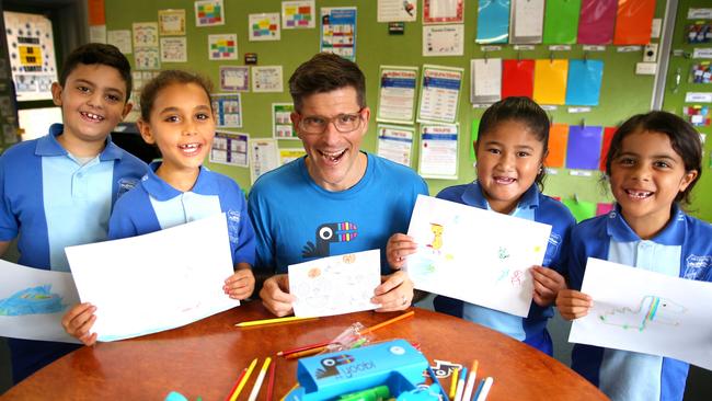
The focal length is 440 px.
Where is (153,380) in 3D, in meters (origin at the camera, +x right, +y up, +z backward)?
(-0.50, -0.44, -1.08)

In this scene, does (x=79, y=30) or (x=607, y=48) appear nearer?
(x=607, y=48)

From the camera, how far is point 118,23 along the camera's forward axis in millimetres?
4348

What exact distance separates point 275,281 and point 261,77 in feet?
9.94

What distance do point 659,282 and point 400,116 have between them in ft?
9.00

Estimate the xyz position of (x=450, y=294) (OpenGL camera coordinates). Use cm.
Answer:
(32, -32, -149)

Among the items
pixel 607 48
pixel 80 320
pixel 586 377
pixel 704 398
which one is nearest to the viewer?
pixel 80 320

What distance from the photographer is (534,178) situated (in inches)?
62.4

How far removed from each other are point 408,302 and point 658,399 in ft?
2.79

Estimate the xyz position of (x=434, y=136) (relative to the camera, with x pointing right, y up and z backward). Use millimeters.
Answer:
(659, 540, -3721)

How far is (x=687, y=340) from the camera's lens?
4.19ft

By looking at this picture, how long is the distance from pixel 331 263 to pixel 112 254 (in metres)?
0.61

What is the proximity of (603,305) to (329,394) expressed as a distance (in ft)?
3.07

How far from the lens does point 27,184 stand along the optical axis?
1.62m

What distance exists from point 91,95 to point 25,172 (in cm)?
37

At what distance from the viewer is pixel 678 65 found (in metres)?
3.16

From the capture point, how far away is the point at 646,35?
312 cm

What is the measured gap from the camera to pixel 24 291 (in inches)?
53.6

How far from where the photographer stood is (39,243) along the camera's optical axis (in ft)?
5.34

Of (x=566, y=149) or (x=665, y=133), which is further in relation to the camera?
(x=566, y=149)

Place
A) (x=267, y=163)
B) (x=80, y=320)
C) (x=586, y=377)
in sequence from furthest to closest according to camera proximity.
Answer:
(x=267, y=163) > (x=586, y=377) > (x=80, y=320)

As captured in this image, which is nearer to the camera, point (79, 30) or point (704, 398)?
point (704, 398)

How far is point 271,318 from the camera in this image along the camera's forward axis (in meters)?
1.38
